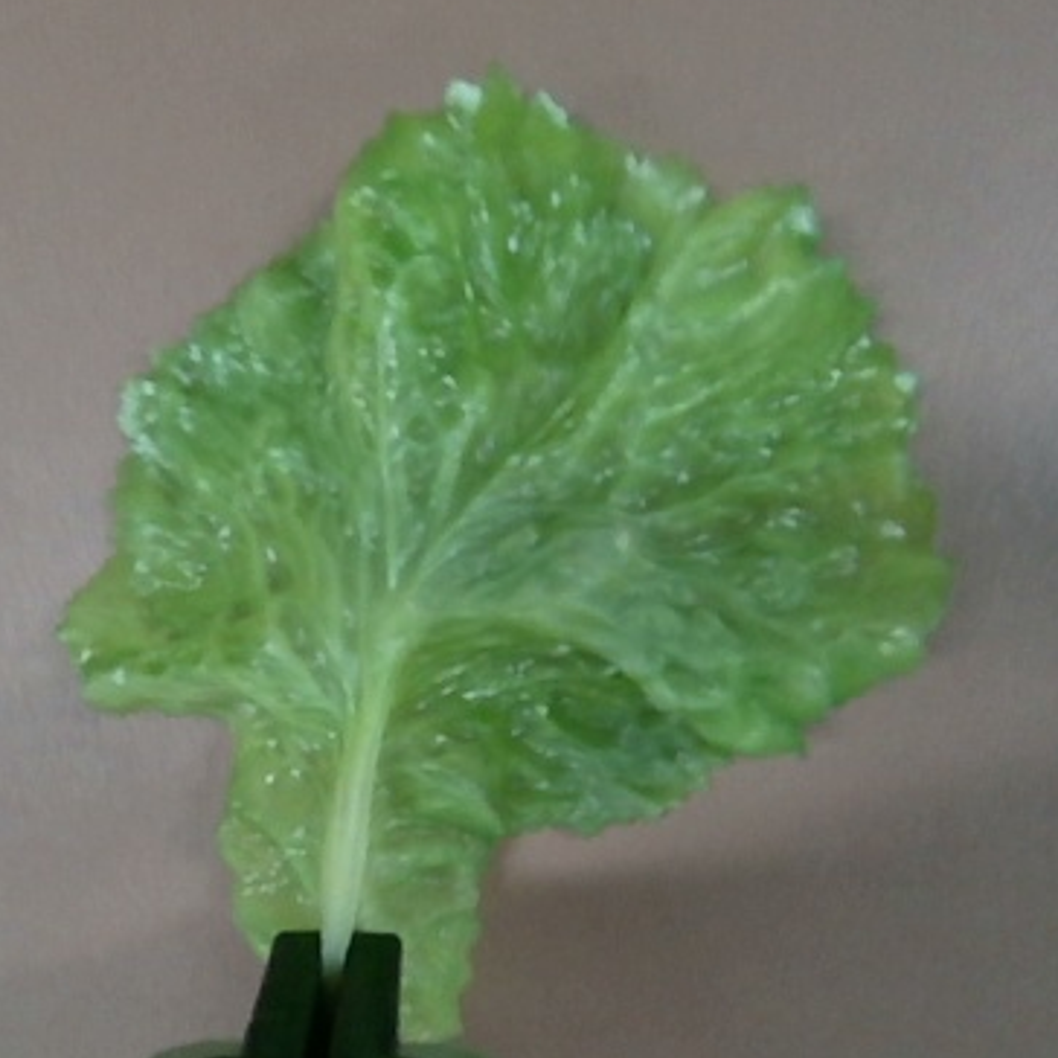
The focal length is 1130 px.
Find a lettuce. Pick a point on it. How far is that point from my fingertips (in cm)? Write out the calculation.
Where the fingertips would meet: pixel (333, 1043), depth ≈ 16.4 cm
Lettuce: pixel (527, 504), depth ≈ 15.3 cm
Ahead = object depth - fingertip depth = 15.3 - 16.4 = -1.1 cm
Right of the fingertips ≈ 2.7 cm
Down from the fingertips ≈ -7.8 cm
Distance = √(ahead² + right² + down²) = √((-1.1)² + 2.7² + (-7.8)²) = 8.3 cm
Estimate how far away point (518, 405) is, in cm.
15.4
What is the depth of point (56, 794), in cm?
19.3
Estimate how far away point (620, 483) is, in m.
0.154
